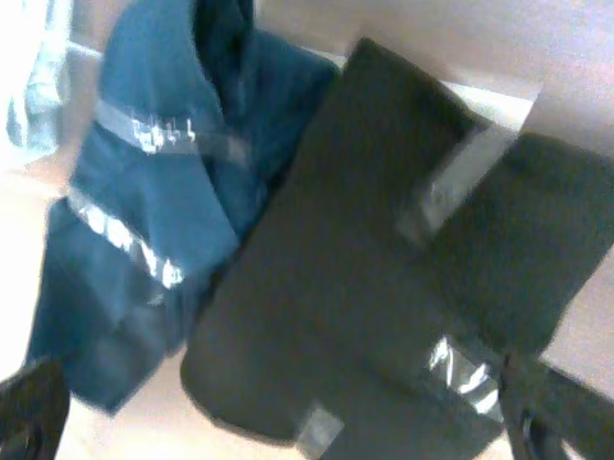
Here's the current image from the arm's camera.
(1) Approach-axis distance from fingertips to the teal garment at <197, 69>, please. Answer in mm.
Solution: 115
(2) How far forward must the end effector still travel before its fingertips draw even with the black garment at <339, 302>? Answer in mm.
Solution: 73
(3) The black garment at <339, 302>, left or right of the fingertips, and how much? Answer in mm.
Solution: 31 to the right
